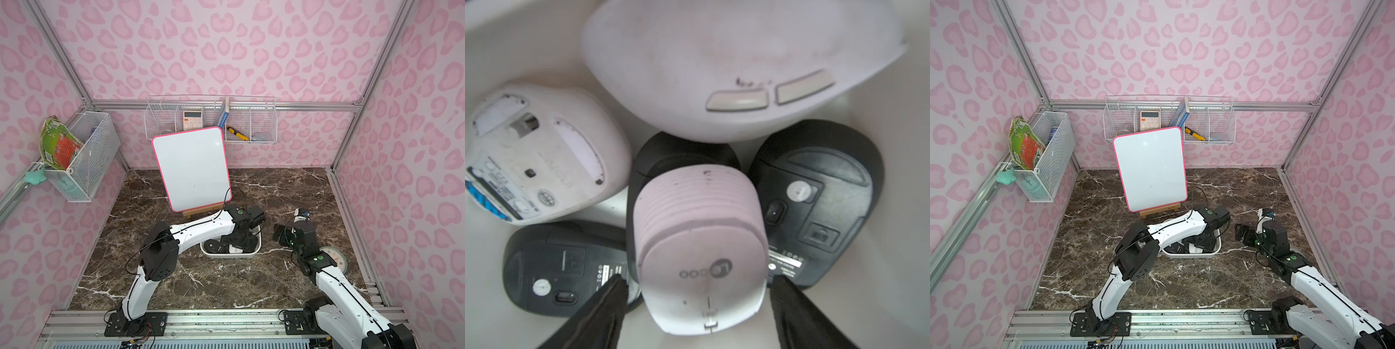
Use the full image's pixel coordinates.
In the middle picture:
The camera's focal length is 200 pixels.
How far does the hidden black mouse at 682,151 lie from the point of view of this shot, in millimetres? 89 mm from the camera.
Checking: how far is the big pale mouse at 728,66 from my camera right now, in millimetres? 54 mm.
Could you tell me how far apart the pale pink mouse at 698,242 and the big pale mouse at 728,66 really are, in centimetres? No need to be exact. Roughly 6 cm.
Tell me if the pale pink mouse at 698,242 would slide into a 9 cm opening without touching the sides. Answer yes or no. yes
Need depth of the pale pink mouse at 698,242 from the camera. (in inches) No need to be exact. Depth: 3 in.
